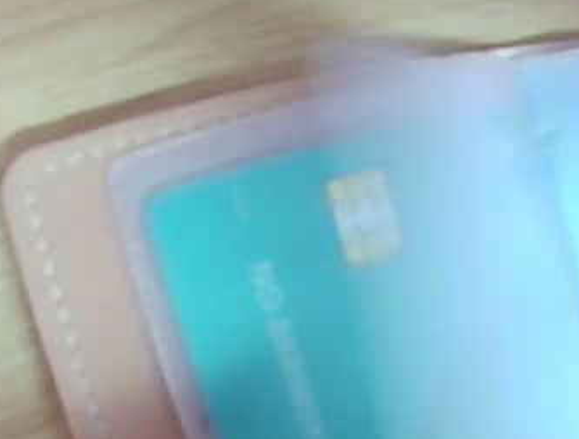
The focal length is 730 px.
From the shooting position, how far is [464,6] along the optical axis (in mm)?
113

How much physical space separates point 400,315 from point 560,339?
1.08 inches

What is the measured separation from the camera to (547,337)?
0.10 meters

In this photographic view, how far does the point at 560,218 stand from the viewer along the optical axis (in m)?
0.11

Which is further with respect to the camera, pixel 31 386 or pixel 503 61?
pixel 503 61

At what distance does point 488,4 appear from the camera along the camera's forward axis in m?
0.12

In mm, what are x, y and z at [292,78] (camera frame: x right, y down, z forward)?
(0, -20, 103)

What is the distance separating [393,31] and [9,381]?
74 millimetres

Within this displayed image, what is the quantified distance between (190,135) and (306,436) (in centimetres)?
4.3

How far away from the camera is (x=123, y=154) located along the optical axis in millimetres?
96

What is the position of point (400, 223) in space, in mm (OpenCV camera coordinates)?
(15, 1, 101)

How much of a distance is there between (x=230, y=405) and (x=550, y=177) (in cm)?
6.0

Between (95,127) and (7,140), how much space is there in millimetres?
12

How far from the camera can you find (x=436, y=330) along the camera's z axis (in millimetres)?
99

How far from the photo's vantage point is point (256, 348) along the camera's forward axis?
0.306ft

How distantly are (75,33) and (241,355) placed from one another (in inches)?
1.97

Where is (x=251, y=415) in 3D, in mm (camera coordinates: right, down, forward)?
(-5, 25, 92)

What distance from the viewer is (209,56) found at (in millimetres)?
101

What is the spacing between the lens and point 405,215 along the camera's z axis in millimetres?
101
